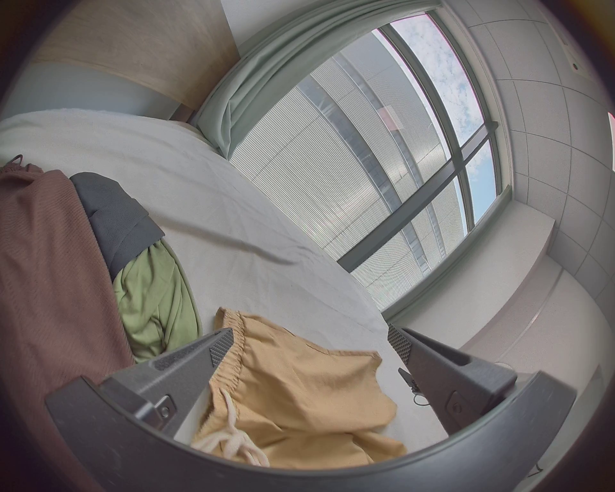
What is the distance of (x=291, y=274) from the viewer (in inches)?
19.75

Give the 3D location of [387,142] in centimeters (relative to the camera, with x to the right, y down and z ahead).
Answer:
(61.6, -78.9, 105.4)

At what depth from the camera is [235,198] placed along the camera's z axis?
554mm

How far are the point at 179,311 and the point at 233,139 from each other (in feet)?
3.192

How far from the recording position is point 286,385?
14.2 centimetres

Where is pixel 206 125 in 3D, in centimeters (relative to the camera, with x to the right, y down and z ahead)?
(-52.8, -63.7, 66.9)

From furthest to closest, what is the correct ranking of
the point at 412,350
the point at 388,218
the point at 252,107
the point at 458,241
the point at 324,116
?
1. the point at 458,241
2. the point at 388,218
3. the point at 324,116
4. the point at 252,107
5. the point at 412,350

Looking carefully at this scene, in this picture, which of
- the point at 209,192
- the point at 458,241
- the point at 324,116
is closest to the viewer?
the point at 209,192

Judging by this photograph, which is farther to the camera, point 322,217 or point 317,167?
point 322,217

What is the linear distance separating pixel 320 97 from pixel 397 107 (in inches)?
24.27

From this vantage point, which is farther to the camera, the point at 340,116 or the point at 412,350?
the point at 340,116

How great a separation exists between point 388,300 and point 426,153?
5.326ft

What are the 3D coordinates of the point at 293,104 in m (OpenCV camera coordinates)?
(-0.081, -0.858, 0.813)

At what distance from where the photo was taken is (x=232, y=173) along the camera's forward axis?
74.6cm

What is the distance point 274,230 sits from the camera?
0.661 metres

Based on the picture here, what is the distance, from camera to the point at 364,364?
0.339 m

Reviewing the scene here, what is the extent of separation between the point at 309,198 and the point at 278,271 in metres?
0.823

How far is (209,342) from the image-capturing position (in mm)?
67

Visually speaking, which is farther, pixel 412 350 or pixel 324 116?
pixel 324 116

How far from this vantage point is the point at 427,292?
5.522ft

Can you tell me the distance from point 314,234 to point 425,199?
1.049 metres

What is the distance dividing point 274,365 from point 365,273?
1501 mm

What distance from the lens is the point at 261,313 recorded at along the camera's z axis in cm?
28.7
